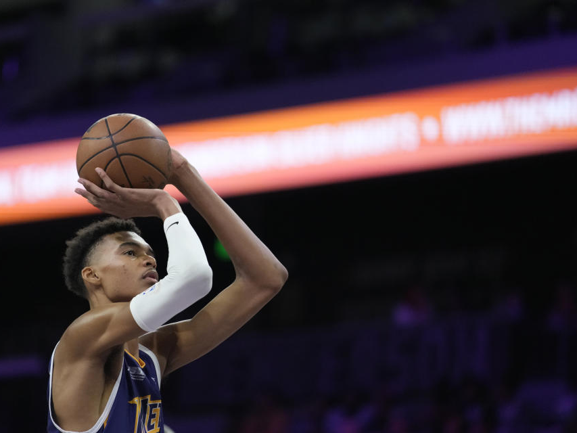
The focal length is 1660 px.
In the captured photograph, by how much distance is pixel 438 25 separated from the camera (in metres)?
20.7

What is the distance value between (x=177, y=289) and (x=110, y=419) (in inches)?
20.7

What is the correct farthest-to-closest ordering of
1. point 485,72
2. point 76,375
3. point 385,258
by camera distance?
point 385,258, point 485,72, point 76,375

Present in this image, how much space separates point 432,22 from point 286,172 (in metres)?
4.69

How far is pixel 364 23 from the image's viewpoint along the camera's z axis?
25.3m

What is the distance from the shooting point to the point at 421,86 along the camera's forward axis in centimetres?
1648

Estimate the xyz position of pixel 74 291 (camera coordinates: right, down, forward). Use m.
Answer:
(-0.76, 0.27, 5.90)

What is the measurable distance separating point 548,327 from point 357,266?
8.87 meters

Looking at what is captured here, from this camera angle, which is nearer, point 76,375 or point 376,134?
point 76,375

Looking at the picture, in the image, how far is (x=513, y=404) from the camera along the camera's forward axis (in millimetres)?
13593

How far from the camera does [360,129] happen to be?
55.1 feet

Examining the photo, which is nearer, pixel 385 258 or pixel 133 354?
pixel 133 354

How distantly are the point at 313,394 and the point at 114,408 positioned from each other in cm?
1138

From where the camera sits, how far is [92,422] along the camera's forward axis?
506 cm

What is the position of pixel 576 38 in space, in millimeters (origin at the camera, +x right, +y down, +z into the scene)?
(2688, -1656, 15499)

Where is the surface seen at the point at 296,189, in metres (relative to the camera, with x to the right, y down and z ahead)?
(0.09, -0.28, 17.44)

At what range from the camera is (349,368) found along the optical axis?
1622 cm

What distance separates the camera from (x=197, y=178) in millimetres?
5543

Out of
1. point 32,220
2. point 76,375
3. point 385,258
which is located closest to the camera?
point 76,375

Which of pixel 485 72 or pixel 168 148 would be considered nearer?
pixel 168 148

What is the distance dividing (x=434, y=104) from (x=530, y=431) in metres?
4.05

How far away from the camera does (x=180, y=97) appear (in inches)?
766

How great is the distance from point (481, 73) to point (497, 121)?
2.03 ft
